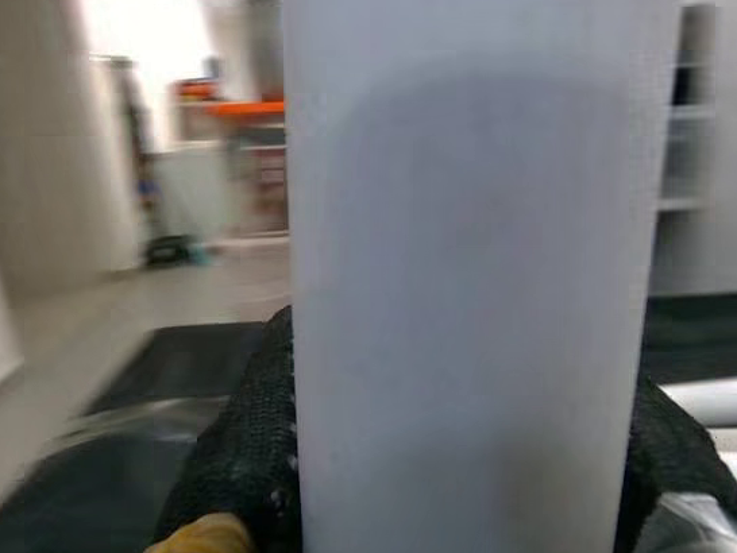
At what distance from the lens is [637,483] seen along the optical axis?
0.199 feet

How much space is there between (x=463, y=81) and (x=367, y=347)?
2.7cm

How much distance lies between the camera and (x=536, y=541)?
54 mm

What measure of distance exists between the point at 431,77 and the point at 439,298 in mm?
21

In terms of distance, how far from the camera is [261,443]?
61 millimetres

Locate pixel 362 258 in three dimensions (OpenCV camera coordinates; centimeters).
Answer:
(-0.1, -0.2, 5.4)

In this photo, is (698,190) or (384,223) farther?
(698,190)

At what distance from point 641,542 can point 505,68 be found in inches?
2.03

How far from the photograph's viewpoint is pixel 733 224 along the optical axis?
2.500 feet

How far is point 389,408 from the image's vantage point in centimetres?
5.3

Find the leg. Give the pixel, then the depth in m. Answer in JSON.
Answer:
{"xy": [471, 287], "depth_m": 0.052}

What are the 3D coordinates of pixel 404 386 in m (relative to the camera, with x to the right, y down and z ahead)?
(0.003, 0.011, 0.053)

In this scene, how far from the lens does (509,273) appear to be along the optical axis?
2.04 inches

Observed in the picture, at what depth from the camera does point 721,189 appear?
0.778 metres

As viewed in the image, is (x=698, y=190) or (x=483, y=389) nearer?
(x=483, y=389)

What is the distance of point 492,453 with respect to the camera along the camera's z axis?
0.173 feet

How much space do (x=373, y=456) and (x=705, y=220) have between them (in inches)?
35.88
